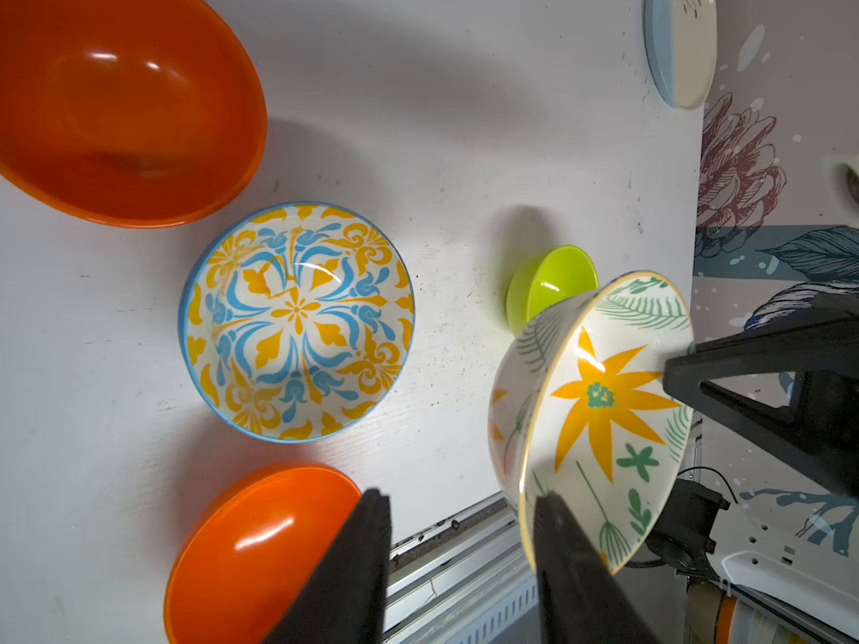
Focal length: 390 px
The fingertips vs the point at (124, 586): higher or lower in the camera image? Higher
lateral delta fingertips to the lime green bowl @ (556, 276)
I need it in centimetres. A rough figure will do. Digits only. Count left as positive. -9
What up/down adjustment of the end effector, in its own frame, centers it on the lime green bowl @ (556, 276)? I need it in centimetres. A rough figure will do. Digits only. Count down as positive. 8
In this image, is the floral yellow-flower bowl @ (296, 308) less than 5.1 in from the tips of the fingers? No
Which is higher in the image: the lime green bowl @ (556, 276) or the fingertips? The lime green bowl @ (556, 276)
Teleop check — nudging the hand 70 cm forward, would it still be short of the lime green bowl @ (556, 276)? No
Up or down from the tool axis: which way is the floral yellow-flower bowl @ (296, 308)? down
